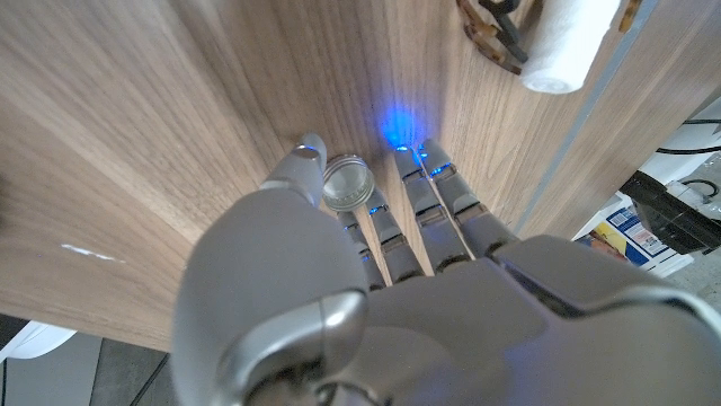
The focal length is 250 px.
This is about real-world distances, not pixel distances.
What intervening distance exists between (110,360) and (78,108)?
139.6 cm

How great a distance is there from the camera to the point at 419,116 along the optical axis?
0.546 ft

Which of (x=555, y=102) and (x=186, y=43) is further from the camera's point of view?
(x=555, y=102)

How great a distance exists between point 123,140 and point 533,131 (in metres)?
0.294

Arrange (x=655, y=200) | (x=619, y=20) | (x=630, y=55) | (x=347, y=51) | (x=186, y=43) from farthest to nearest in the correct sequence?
1. (x=655, y=200)
2. (x=630, y=55)
3. (x=619, y=20)
4. (x=347, y=51)
5. (x=186, y=43)

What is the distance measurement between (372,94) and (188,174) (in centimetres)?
10.7

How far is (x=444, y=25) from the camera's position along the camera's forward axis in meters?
0.131

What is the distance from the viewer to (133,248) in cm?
14.9

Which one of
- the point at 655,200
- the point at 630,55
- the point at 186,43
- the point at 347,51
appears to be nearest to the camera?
the point at 186,43

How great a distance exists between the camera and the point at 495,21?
12.8 centimetres

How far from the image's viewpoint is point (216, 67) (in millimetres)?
105

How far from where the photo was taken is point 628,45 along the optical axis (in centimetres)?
20.2

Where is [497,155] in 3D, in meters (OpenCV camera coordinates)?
(0.127, -0.052, 0.234)

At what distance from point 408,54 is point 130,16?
0.384ft

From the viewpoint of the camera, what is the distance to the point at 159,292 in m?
0.183

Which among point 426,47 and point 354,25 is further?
point 426,47

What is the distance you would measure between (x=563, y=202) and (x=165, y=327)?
1.785ft

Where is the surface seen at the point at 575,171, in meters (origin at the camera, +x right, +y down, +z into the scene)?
(0.290, -0.054, 0.339)

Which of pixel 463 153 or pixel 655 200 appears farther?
pixel 655 200

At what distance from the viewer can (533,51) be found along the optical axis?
13.6 cm

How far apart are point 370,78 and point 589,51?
4.41 inches

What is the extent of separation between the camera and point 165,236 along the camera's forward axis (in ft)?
0.497

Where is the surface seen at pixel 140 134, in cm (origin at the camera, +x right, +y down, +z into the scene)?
(-9.9, -3.3, 11.1)
